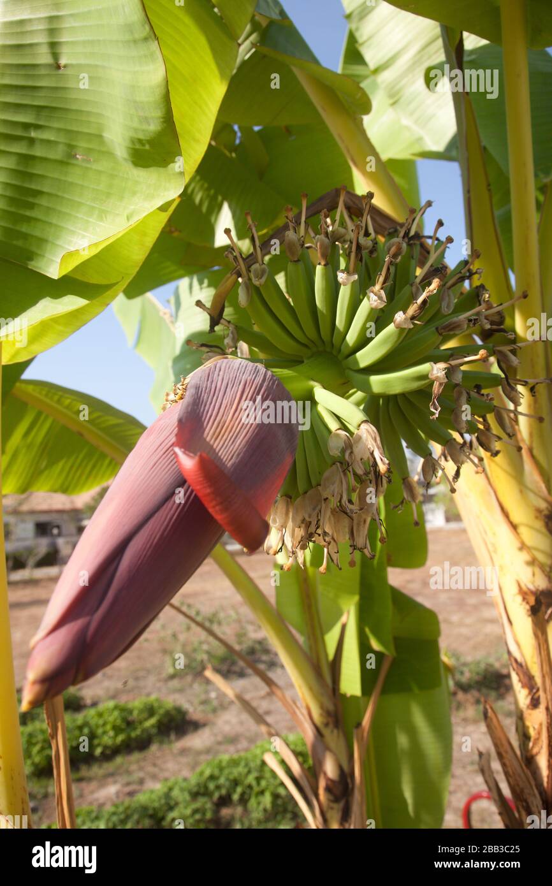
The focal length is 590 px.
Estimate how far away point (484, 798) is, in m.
1.713
